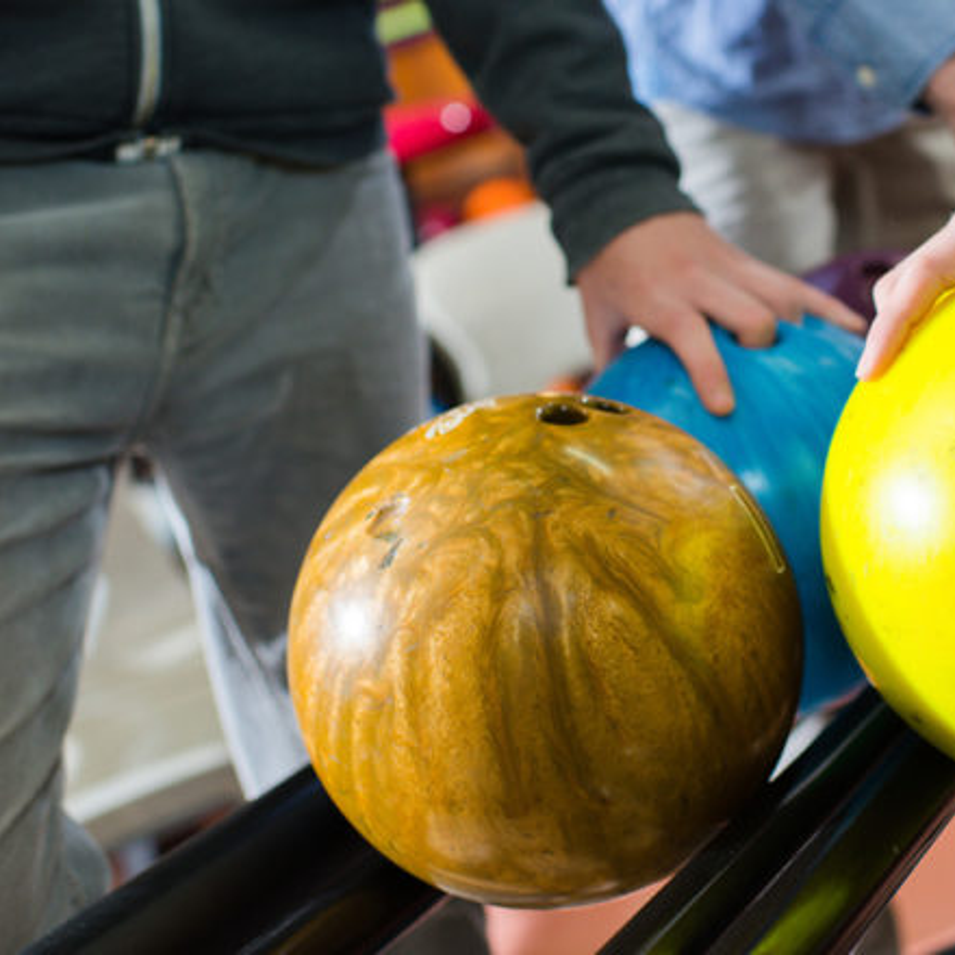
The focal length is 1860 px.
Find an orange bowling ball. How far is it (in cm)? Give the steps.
Pixel: (545, 647)
Endpoints: (354, 825), (732, 474)
Size in the image = √((732 − 354)² + (825 − 474)²) = 516 px
True size ≈ 19.9 cm
Distance = focal length × true size / size in the image = 1860 × 19.9 / 516 = 71.7 cm
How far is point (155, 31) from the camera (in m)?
1.054
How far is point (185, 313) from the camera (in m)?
1.089
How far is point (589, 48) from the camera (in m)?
1.155
